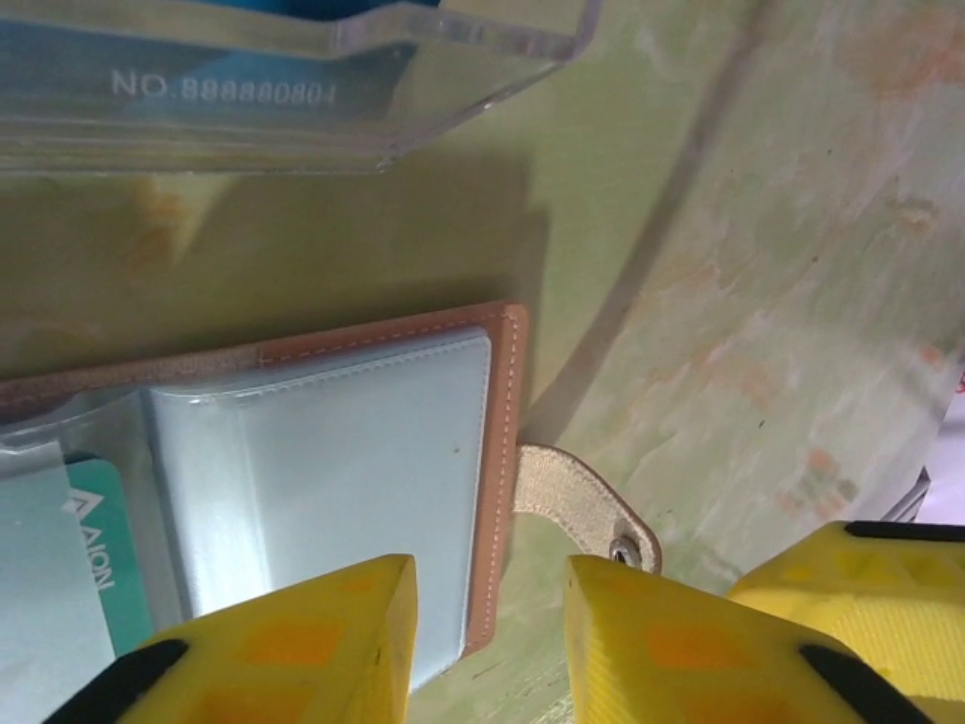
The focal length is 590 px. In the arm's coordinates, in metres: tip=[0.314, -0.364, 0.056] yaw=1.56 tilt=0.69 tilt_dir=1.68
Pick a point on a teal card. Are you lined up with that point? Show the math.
Teal card: pixel (98, 558)
Spot straight below the gripper: (394, 463)
Error right in the picture ≈ -0.050 m
Error up in the picture ≈ 0.003 m
Picture right, in the arm's axes = (cos(yaw), sin(yaw)) = (cos(1.56), sin(1.56)) = (0.011, 1.000)
Picture up, in the arm's axes = (-sin(yaw), cos(yaw)) = (-1.000, 0.011)
Move = error right * picture right + error up * picture up = -0.050 * (0.011, 1.000) + 0.003 * (-1.000, 0.011) = (-0.004, -0.050) m
Goal = tip + move = (0.314, -0.364) + (-0.004, -0.050) = (0.310, -0.414) m
Length of the move = sqrt((-0.004)^2 + (-0.050)^2) = 0.050 m
Lined up (within 0.02 m)? 0.050 >= 0.02, so no
